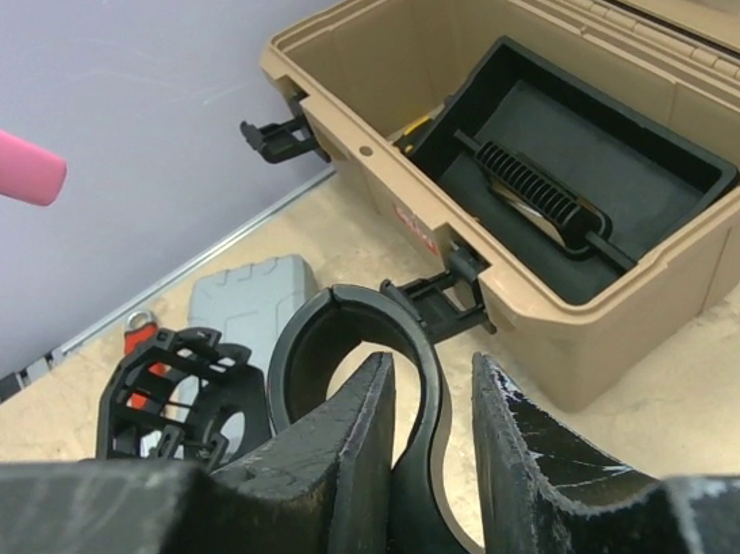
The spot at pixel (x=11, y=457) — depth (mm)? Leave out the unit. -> 592
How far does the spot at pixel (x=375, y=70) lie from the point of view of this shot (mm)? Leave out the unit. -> 647
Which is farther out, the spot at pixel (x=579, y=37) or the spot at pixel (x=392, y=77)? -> spot at pixel (x=392, y=77)
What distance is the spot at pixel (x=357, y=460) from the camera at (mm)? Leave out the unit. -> 88
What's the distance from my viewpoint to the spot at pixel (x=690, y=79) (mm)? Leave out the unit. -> 414
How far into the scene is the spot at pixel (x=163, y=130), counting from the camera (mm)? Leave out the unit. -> 644
